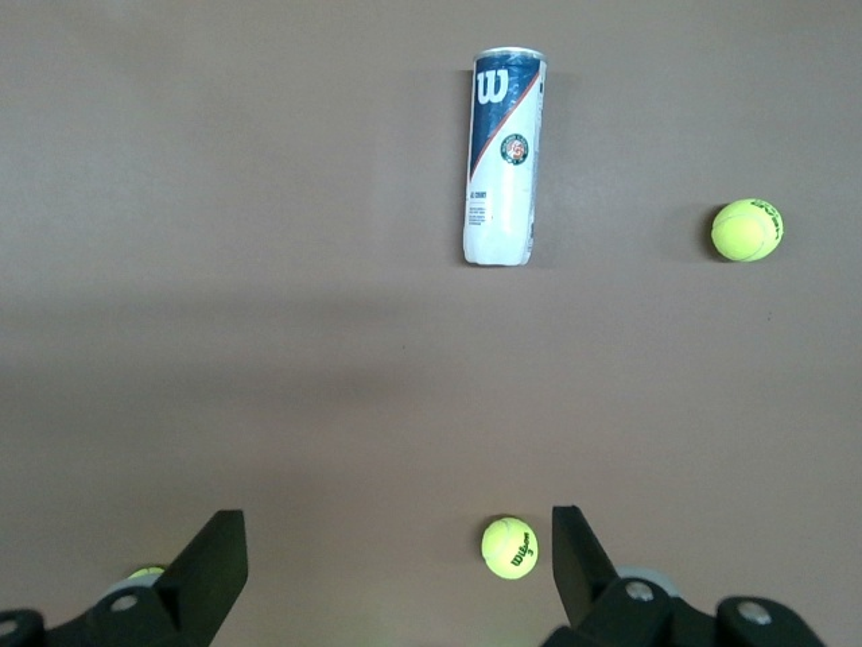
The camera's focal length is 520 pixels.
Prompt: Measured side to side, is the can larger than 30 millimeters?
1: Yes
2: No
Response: 1

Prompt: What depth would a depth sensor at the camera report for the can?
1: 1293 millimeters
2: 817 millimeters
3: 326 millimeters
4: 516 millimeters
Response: 4

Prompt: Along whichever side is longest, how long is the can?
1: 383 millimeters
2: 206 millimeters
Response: 2

